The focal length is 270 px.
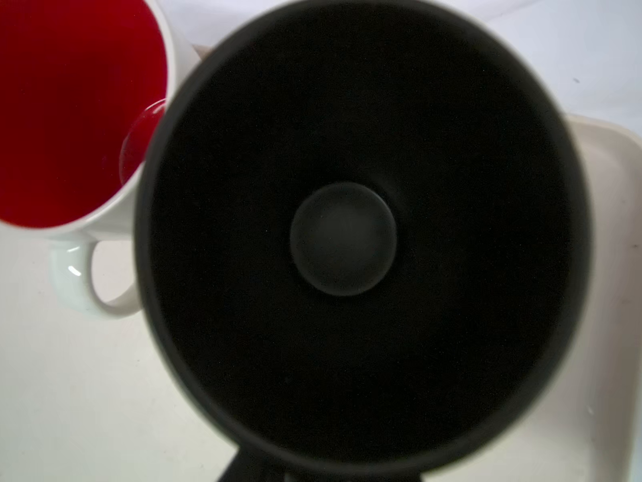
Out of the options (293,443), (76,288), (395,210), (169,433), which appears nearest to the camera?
(293,443)

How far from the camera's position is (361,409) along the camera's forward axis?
73 millimetres

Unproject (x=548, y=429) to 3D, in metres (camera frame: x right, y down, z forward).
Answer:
(0.115, 0.089, 0.143)

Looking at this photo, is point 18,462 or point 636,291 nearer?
point 636,291

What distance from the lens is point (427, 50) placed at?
57 millimetres

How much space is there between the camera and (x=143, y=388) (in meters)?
0.160

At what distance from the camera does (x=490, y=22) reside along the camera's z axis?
15.3cm

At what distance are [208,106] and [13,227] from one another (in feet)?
0.251

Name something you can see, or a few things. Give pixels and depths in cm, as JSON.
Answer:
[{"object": "black cup", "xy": [344, 238], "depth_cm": 14.0}]

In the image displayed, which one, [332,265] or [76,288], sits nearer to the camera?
[76,288]

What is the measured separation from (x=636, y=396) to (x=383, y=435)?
0.161m

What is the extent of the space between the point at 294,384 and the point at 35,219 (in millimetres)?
101

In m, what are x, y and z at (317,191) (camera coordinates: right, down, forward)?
(-0.002, -0.024, 0.138)

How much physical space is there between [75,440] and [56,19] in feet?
0.668

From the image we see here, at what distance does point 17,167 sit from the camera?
98 millimetres

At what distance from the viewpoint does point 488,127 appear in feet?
0.199

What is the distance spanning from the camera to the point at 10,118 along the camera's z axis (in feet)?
0.321

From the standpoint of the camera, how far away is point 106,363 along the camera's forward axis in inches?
6.38
